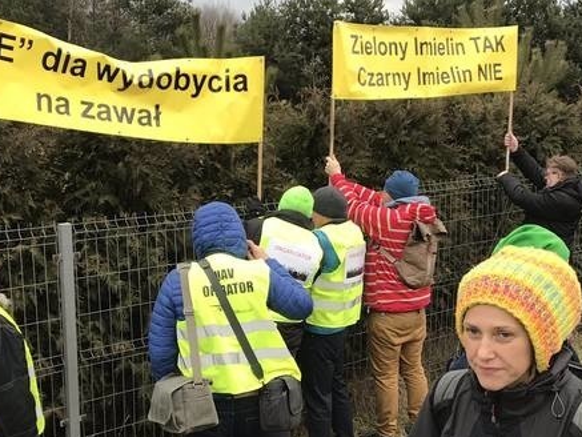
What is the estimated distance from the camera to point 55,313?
4542mm

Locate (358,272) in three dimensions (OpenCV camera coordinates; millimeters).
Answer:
(459, 369, 5294)

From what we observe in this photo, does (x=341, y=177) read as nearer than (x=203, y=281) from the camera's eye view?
No

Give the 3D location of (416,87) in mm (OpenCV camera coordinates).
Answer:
(980, -1025, 6281)

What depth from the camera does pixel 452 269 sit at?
7084 mm

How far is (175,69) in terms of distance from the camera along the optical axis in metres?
4.73

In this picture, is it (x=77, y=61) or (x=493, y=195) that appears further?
(x=493, y=195)

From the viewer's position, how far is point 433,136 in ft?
22.9

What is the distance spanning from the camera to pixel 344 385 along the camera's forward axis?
548cm

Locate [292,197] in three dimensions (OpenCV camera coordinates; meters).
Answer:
(0.01, -0.12, 4.75)

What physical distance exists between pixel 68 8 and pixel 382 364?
23193mm

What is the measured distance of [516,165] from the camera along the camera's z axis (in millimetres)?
7884

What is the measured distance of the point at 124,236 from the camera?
4689mm

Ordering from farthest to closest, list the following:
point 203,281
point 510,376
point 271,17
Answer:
point 271,17 → point 203,281 → point 510,376

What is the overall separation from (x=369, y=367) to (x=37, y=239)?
3158mm

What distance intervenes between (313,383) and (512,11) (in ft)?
69.9

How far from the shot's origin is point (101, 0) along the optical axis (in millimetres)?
27444

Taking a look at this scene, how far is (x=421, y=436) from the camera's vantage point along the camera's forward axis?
89.1 inches

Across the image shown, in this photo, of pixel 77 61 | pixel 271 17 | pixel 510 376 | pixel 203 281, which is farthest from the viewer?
pixel 271 17

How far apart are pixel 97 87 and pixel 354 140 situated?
107 inches

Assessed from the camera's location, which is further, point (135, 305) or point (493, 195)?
point (493, 195)

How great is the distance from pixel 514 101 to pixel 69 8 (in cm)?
2104

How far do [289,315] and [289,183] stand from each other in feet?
7.65
